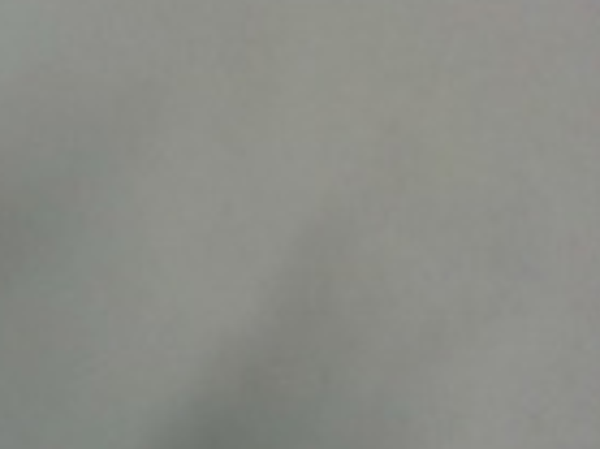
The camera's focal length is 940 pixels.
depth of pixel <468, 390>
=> ~20.4 cm
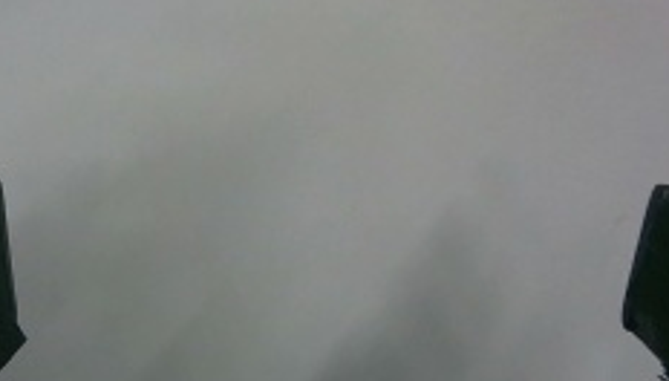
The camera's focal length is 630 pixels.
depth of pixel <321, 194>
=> ~15.6 cm
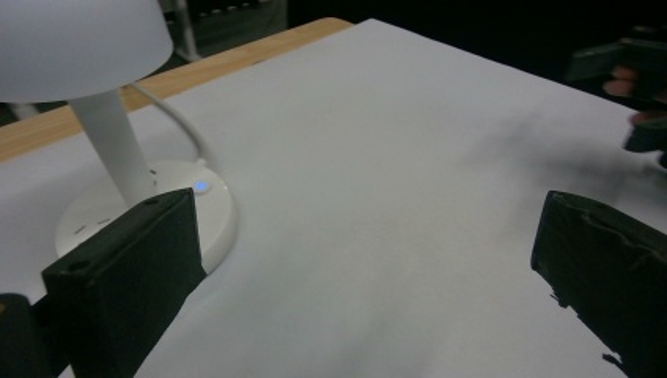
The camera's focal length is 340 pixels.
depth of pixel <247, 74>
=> ~45.0 cm
